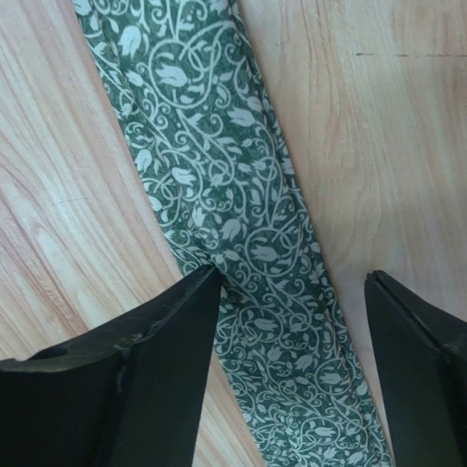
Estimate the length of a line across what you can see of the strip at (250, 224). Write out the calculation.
True size ~ 4.9 cm
Endpoints: (173, 254), (303, 205)
Size in the image = sqrt((303 - 173)**2 + (254 - 205)**2) = 139 px
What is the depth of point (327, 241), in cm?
14.6
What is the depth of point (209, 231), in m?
0.140
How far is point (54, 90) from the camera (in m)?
0.130
